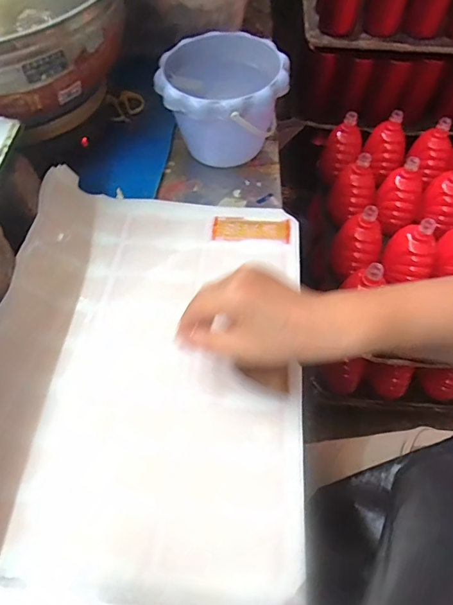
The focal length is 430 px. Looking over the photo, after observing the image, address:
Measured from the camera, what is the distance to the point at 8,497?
355 mm

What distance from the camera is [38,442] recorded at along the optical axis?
0.374m

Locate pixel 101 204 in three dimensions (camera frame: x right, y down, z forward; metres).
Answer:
(-0.153, -0.120, 0.521)

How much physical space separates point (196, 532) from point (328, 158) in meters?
0.896

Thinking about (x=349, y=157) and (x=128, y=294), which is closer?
(x=128, y=294)

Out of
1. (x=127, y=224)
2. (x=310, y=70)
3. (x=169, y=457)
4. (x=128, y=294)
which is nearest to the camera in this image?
(x=169, y=457)

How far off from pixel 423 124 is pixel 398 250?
70.4 cm

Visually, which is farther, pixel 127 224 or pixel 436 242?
pixel 436 242

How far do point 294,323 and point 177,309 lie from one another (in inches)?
6.32

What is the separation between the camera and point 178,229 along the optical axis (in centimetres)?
51.5

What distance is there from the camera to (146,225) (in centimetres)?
51.3

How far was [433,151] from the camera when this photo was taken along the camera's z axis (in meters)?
0.988

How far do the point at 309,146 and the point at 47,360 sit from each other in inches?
39.78

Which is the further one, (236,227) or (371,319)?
(236,227)

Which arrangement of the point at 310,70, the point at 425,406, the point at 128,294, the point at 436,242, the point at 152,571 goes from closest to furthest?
the point at 152,571 → the point at 128,294 → the point at 436,242 → the point at 425,406 → the point at 310,70

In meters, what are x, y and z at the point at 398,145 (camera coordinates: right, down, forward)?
(0.394, -0.360, 0.979)

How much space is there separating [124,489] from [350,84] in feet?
3.766

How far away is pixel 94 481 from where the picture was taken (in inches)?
14.28

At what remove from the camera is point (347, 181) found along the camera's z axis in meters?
0.912

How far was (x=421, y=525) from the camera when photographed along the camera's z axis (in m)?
0.234

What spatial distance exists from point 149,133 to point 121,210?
0.467ft

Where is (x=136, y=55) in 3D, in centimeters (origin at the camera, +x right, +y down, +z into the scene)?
(-14.0, -38.2, 66.1)

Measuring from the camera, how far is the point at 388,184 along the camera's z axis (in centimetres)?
93.0
